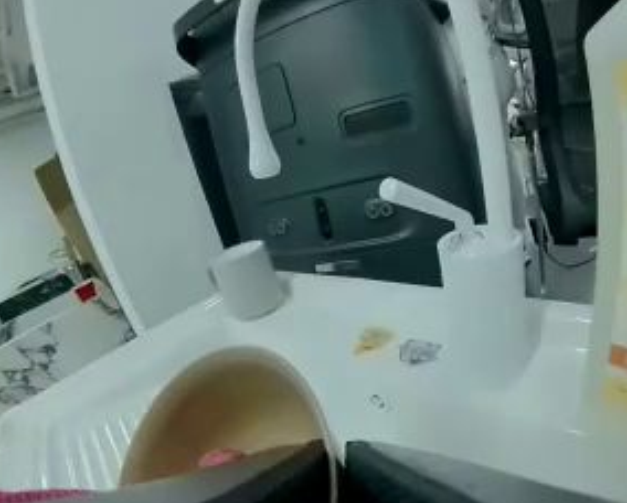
By my estimate, the point at column 263, row 482 is 76mm from the camera.
Between the point at column 51, row 329 and the bowl at column 213, row 424, the one lying at greater depth is the point at column 51, row 329.
The distance from the camera to the point at column 325, row 223 is 686mm.
distance from the bowl at column 213, row 424 to the point at column 263, row 482 is roughly 75mm
Measured from the camera, the closer of the point at column 400, row 188 and the point at column 126, row 190 is the point at column 400, row 188.
The camera's distance to the point at column 506, row 188 comes out to 180mm.
From where the picture was taken, the point at column 60, row 118 is about 558mm away.
Going straight from the point at column 60, row 118 to the point at column 400, row 188 covers 705mm.
